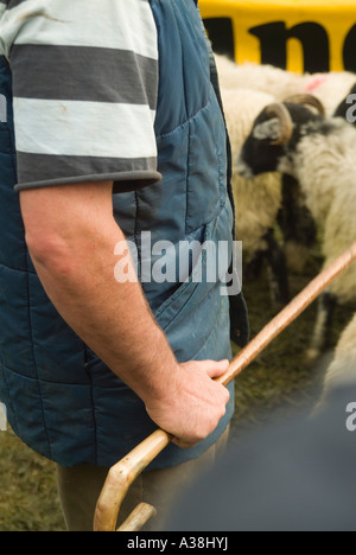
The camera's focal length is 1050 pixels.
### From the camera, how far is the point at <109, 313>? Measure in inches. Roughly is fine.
about 38 in

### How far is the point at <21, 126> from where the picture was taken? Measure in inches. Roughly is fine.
about 36 in

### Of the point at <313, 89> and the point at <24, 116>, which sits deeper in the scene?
the point at <313, 89>

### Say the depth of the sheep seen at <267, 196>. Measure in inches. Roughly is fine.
about 102 in

